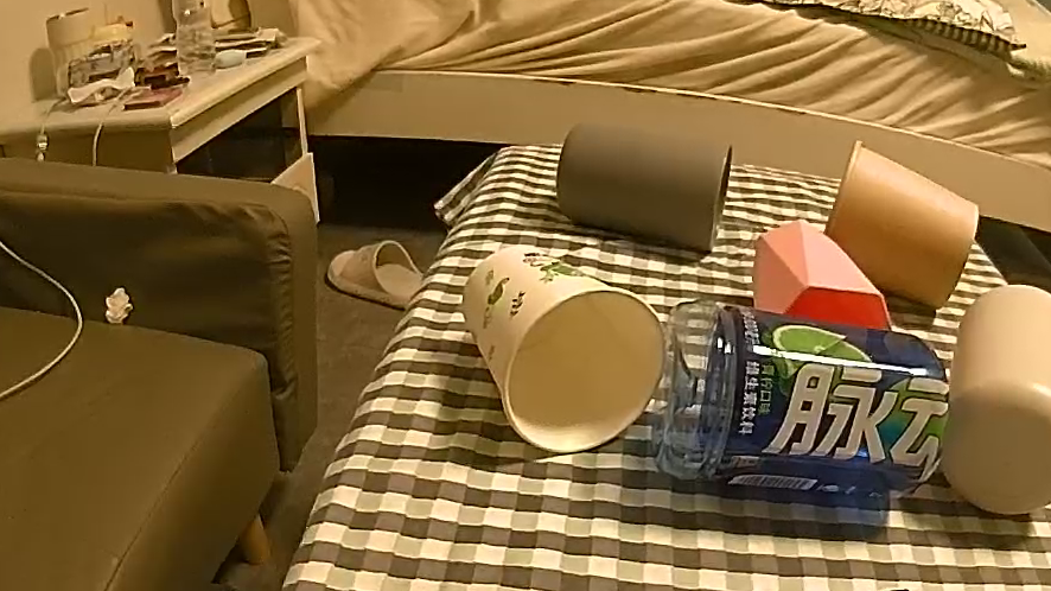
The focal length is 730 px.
**Question:** Knock the beige cup near (1016, 400) into the grey cup near (642, 186): which way does the grey cup near (642, 186) go on camera, left or right?
**Answer:** left

**Question:** Imagine showing someone this image flipped left-to-right; which object would they see farther left, the pink faceted cup near (820, 275) or the grey cup near (642, 186)?
**Answer:** the pink faceted cup

**Question:** Is the brown paper cup near (903, 222) closer to the right or left edge of the photo?
**Answer:** right

**Question:** Working left-to-right across the frame, which of the beige cup near (1016, 400) and the pink faceted cup near (820, 275) gets handled last, the pink faceted cup near (820, 275) or the beige cup near (1016, 400)?
**Answer:** the beige cup

**Question:** To bring the camera into contact with one of the beige cup near (1016, 400) or the grey cup near (642, 186), which needs less travel?
**Answer:** the beige cup

